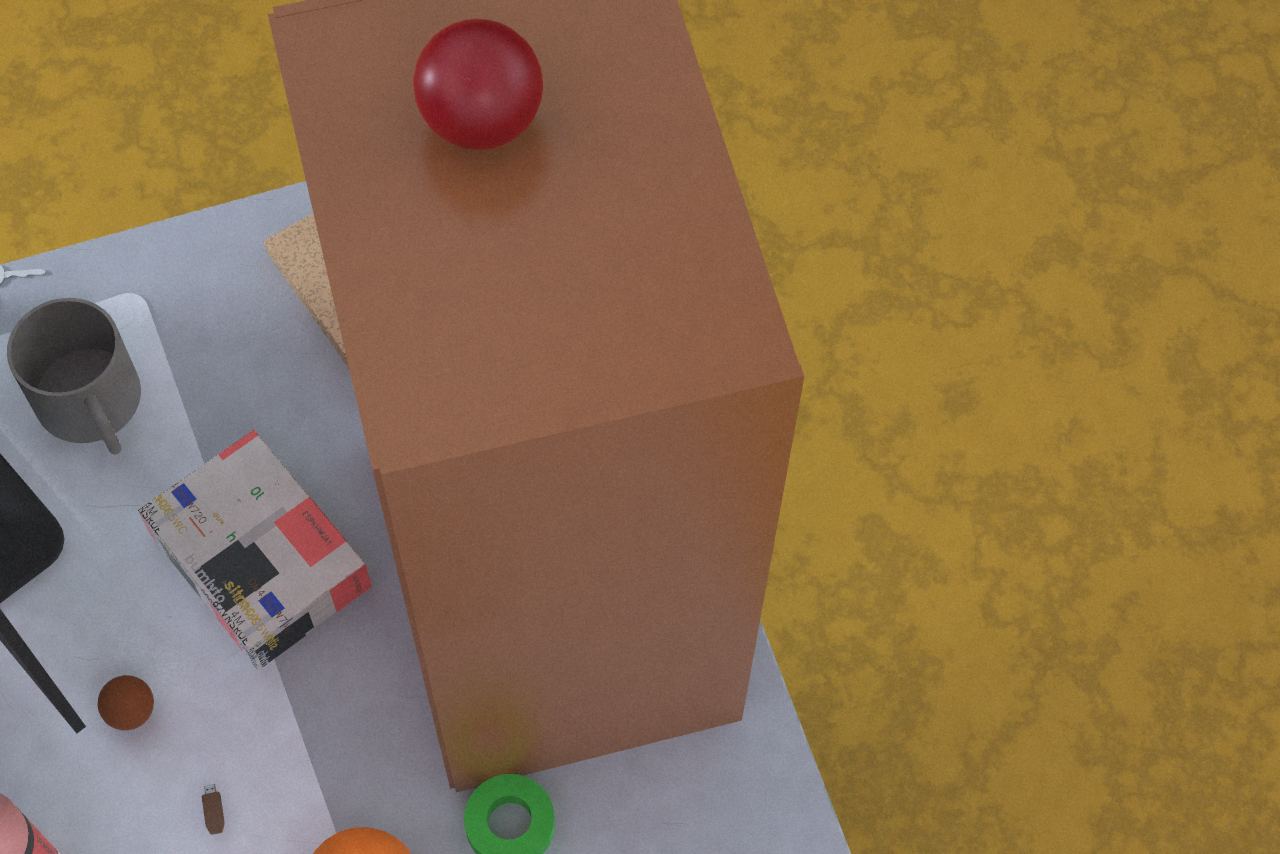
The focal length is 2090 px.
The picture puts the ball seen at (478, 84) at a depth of 1.0 m.
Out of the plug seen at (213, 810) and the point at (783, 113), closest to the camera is the plug seen at (213, 810).
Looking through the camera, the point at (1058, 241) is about 2.5 m away.
